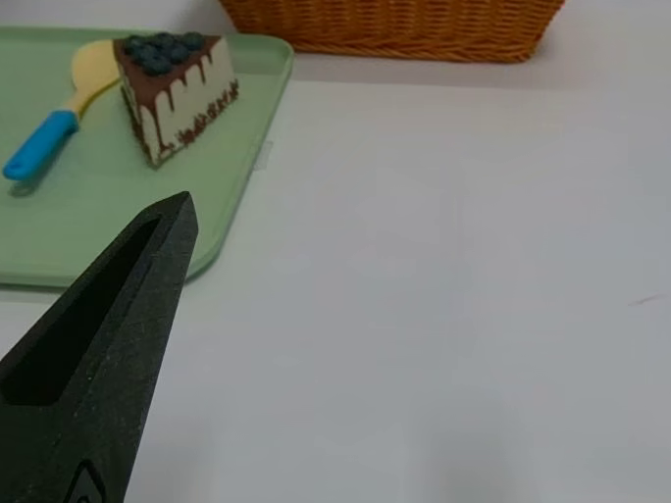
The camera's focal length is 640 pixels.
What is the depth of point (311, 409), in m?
0.242
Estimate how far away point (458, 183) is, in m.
0.357
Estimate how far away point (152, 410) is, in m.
0.240
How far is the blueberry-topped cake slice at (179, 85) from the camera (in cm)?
37.5
